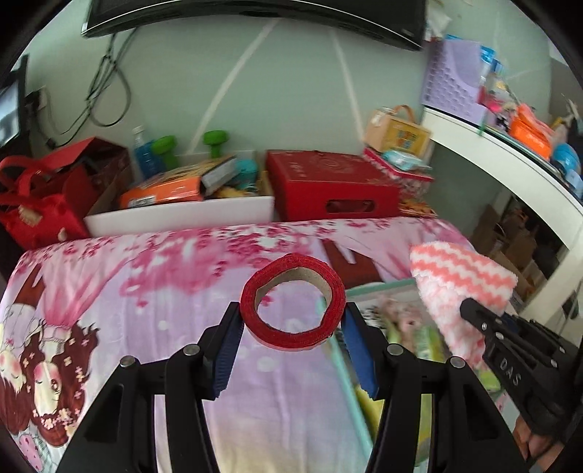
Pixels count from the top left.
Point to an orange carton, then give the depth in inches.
column 160, row 191, 14.7 in
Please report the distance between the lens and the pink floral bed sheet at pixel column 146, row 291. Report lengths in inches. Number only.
10.3
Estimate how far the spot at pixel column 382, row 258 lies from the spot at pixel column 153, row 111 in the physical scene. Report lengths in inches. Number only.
27.1
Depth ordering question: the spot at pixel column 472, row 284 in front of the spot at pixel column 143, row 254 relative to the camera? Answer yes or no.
Yes
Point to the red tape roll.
column 292, row 299
